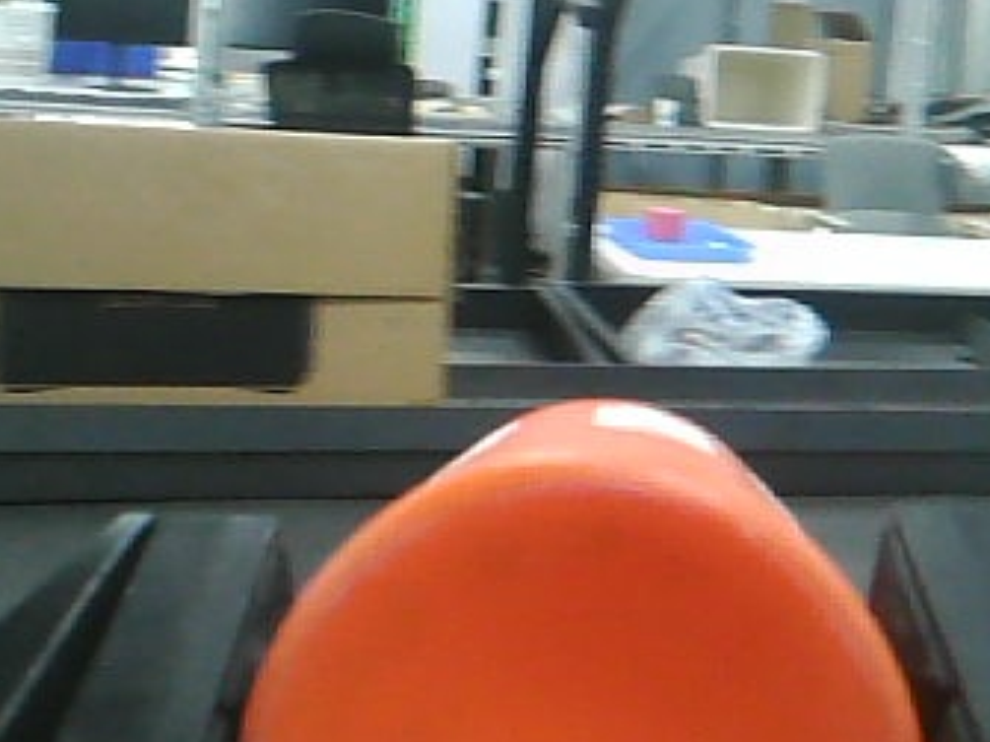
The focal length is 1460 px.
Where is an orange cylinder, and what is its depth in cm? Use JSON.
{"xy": [586, 702], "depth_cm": 9.0}
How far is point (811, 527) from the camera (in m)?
1.12
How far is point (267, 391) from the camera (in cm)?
121.1
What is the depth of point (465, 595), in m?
0.09
